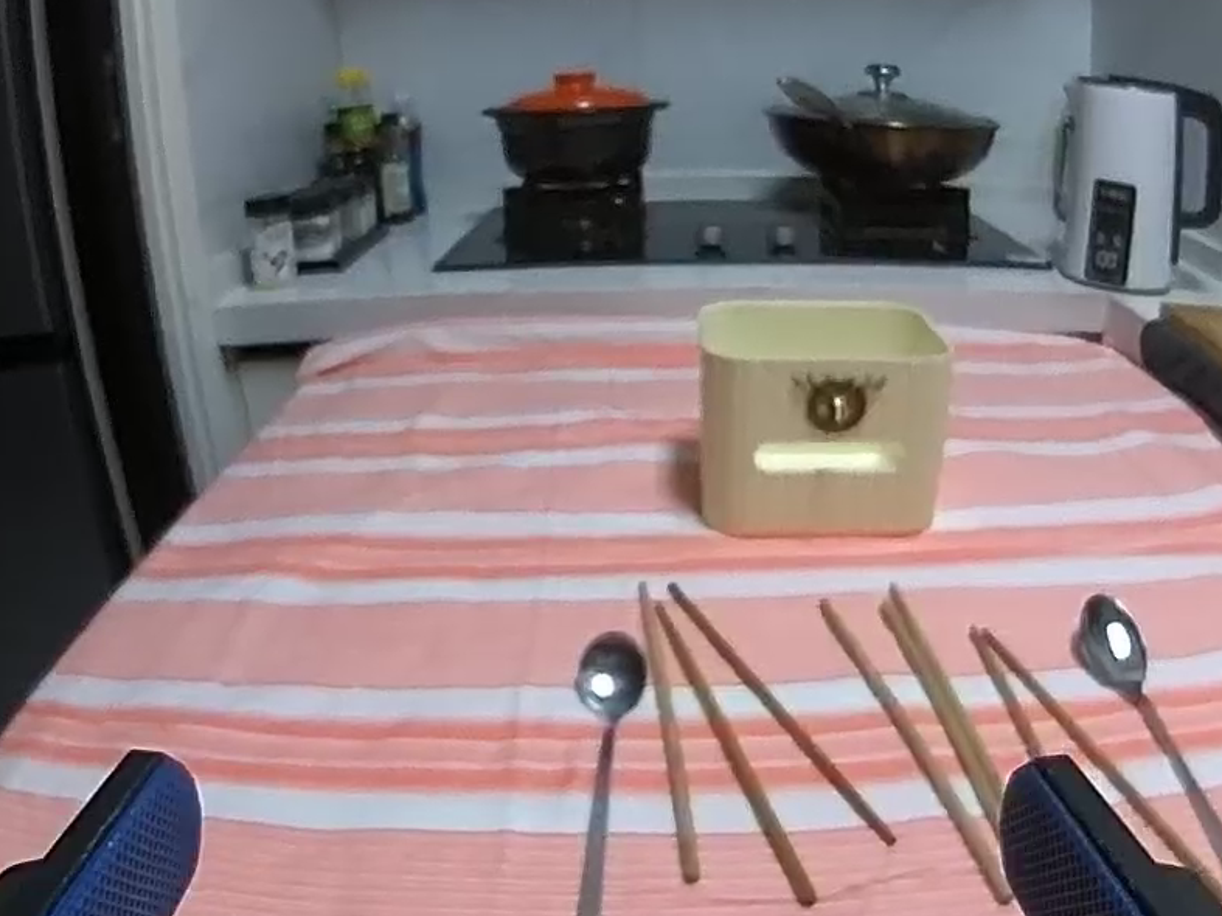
Q1. Would nudging the camera leftward bring the beige holder box @ (822, 432) closer to the middle of the view?
A1. no

Q2. Does the left side of the frame lie nearer to the kettle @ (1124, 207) than the right side does?
A2. no

Q3. Is the strip of image to the left of the kettle narrower than the strip to its right?
A3. no

